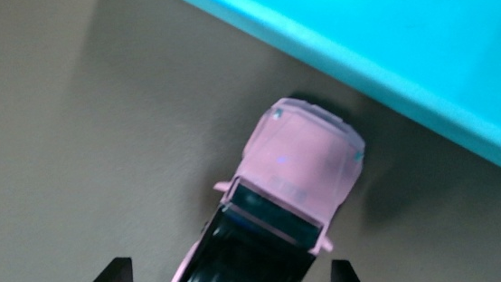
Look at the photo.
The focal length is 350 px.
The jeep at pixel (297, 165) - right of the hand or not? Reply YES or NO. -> YES
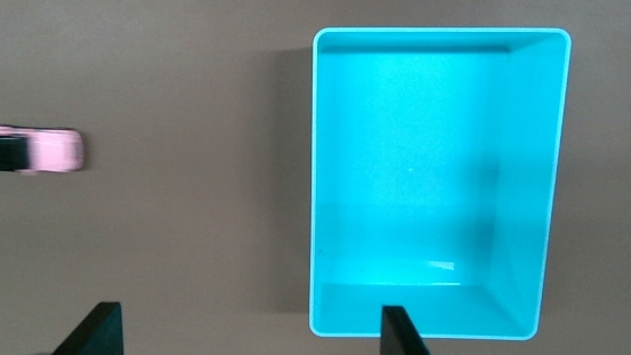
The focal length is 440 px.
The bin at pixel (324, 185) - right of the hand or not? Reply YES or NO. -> YES
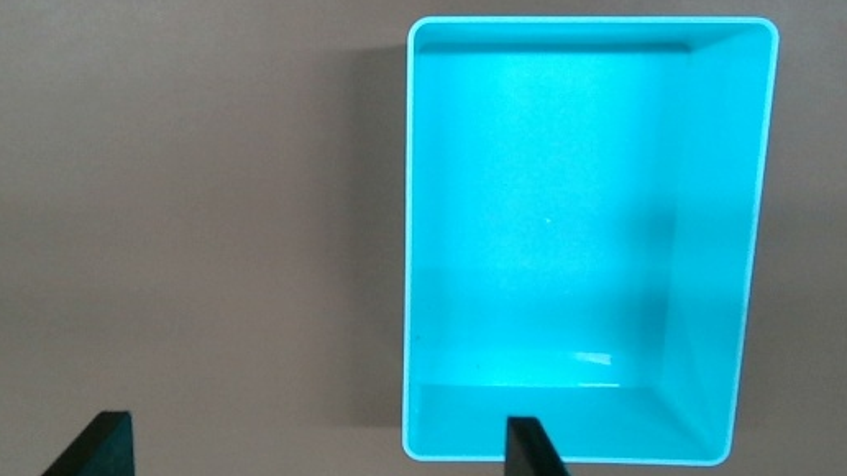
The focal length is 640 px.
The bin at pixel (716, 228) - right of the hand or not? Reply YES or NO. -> YES
